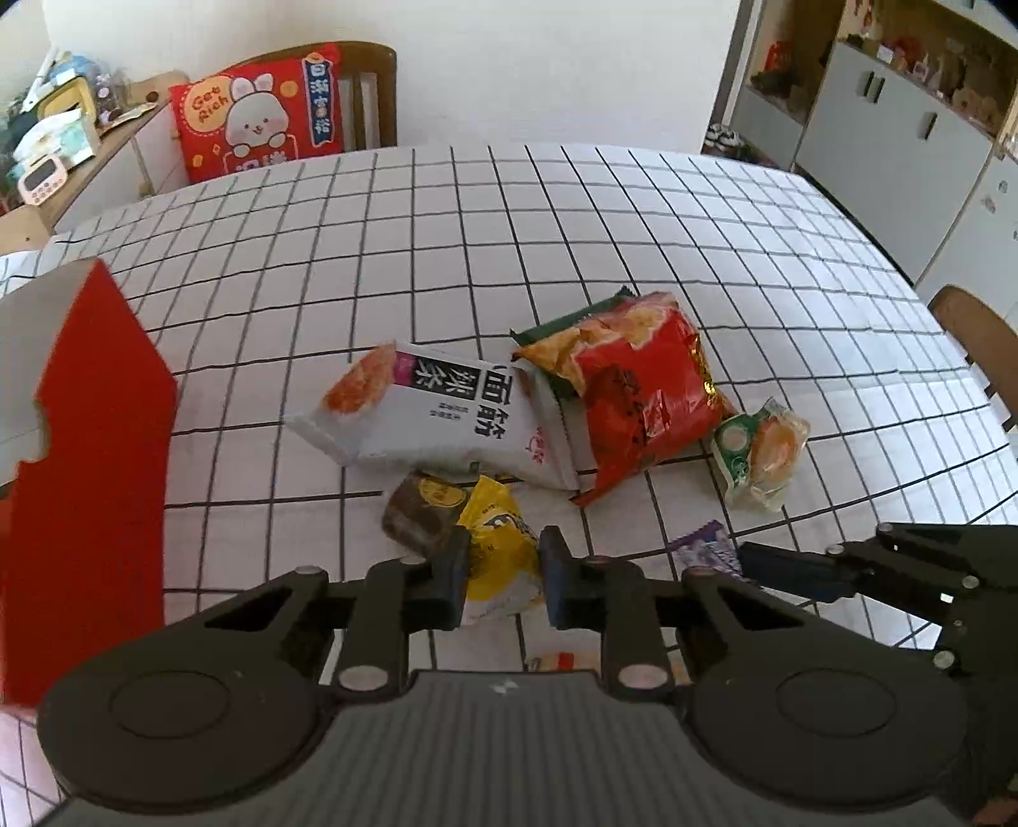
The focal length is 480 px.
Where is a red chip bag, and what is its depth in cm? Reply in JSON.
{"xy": [634, 360], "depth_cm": 19.2}
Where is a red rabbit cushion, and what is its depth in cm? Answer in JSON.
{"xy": [249, 116], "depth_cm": 66.2}
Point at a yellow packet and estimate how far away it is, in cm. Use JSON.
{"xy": [503, 584], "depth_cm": 13.5}
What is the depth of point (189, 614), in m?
0.177
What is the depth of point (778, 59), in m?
1.789
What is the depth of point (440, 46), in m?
0.761
